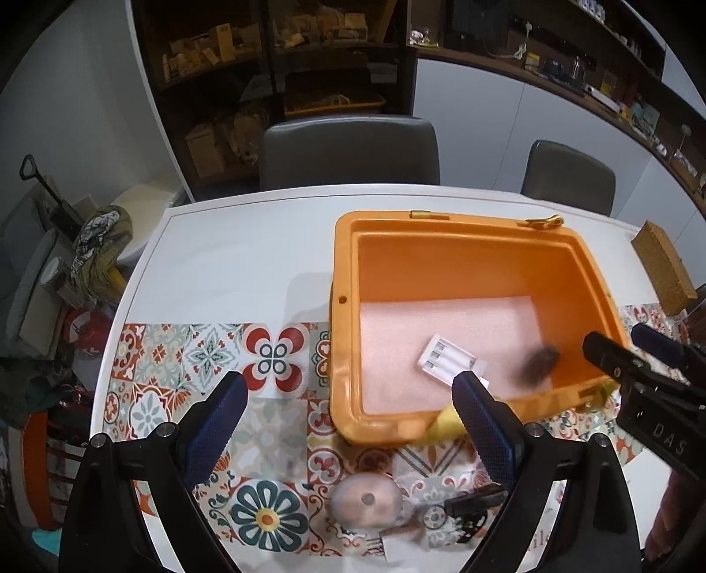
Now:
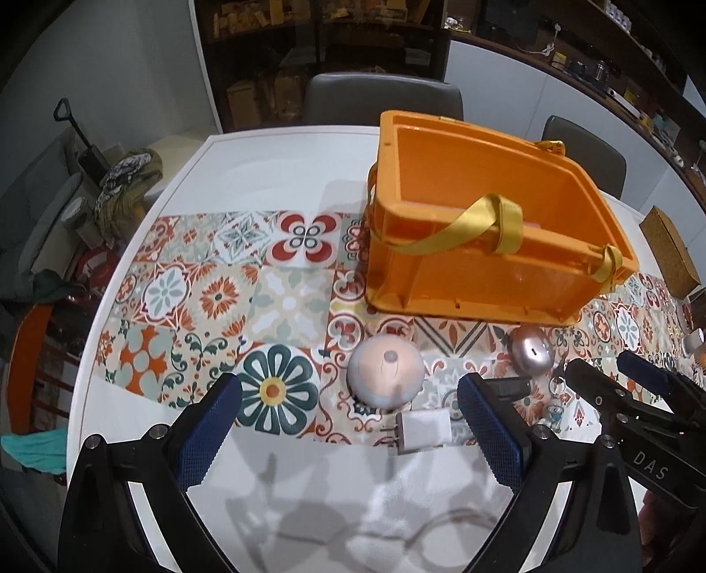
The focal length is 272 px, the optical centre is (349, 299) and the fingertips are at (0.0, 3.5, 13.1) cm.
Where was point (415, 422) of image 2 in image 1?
[396, 544]
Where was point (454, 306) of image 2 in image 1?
[431, 431]
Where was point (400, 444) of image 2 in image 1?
[385, 557]
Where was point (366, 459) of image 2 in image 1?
[355, 566]
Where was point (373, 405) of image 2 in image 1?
[357, 532]
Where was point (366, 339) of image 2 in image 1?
[344, 477]
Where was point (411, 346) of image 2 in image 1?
[388, 481]
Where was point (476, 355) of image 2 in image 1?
[455, 470]
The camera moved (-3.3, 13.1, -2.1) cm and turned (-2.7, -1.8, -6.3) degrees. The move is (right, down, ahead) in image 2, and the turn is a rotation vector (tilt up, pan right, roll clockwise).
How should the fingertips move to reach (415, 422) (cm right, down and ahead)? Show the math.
Same point in image 1: (396, 544)
Lens distortion: too large to triangulate
Depth ≈ 21.7 cm
Right of the camera ≈ 5.8 cm
Down from the camera ≈ 10.8 cm
Offset = (right, down, depth) - fingertips = (5.8, 10.8, 21.7) - (0.0, 3.5, 13.1) = (5.8, 7.3, 8.6) cm
Is that point where the fingertips would close? no
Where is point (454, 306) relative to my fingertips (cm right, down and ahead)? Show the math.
Same point in image 1: (431, 431)
Lens distortion: too large to triangulate
Depth ≈ 28.1 cm
Right of the camera ≈ 11.4 cm
Down from the camera ≈ 0.8 cm
Offset = (right, down, depth) - fingertips = (11.4, 0.8, 28.1) - (0.0, 3.5, 13.1) = (11.4, -2.7, 15.0) cm
Is that point where the fingertips would close? no
